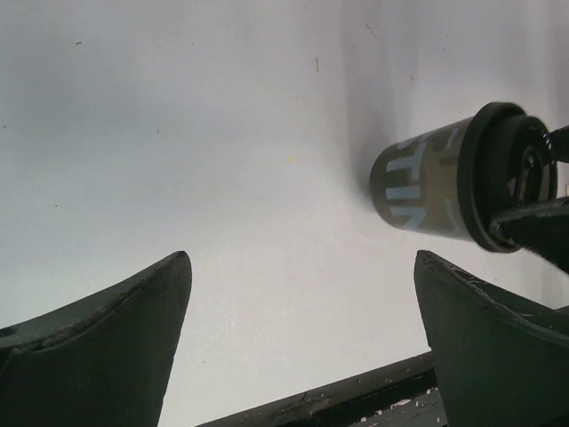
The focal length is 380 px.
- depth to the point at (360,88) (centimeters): 30.0
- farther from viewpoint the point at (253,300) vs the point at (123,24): point at (253,300)
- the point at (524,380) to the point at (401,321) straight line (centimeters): 26.5
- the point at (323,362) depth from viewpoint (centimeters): 28.1
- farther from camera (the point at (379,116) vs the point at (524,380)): point at (379,116)
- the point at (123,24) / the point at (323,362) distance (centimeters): 25.2
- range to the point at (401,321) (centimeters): 32.5
